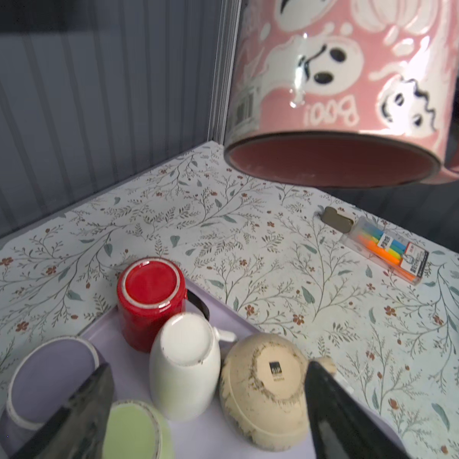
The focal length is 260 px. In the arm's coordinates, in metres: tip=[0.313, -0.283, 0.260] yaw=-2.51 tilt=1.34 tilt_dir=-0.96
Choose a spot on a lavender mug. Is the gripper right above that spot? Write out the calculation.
Lavender mug: at (52, 377)
Spot straight below the gripper: below the image
Offset right in the image: about -0.127 m
Offset up in the image: about 0.060 m
Image right, in the arm's axes = (cos(yaw), sin(yaw)) = (cos(-2.51), sin(-2.51)) = (-0.807, -0.590)
Image up, in the arm's axes = (-sin(yaw), cos(yaw)) = (0.590, -0.807)
Move = offset right * image right + offset up * image up = -0.127 * (-0.807, -0.590) + 0.060 * (0.590, -0.807) = (0.138, 0.027) m
New position = tip + move = (0.313, -0.283) + (0.138, 0.027) = (0.451, -0.256) m
Length of the move = sqrt(0.138^2 + 0.027^2) = 0.141 m
Lined up (within 0.02 m)? 0.141 >= 0.02, so no
